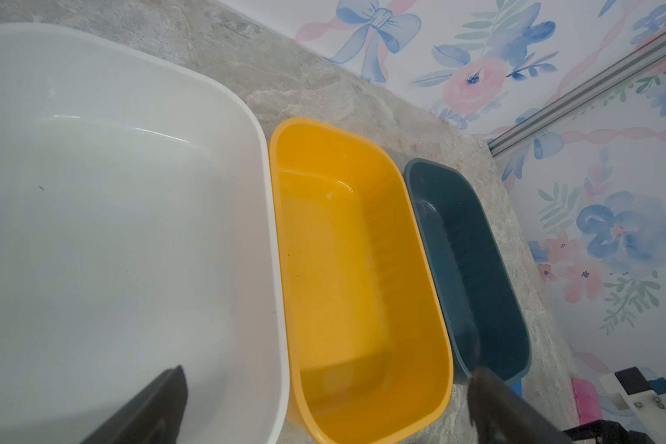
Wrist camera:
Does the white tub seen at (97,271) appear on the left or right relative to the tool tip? left
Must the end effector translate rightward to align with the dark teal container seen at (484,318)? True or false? True
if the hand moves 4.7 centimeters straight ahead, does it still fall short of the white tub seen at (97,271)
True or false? True
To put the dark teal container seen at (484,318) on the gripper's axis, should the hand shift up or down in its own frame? down
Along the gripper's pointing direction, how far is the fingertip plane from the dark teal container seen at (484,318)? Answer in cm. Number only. 23.1
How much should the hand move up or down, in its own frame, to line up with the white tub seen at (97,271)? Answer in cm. down 2.9
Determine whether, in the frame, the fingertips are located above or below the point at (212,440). Above
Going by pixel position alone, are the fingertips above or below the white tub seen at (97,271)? Below
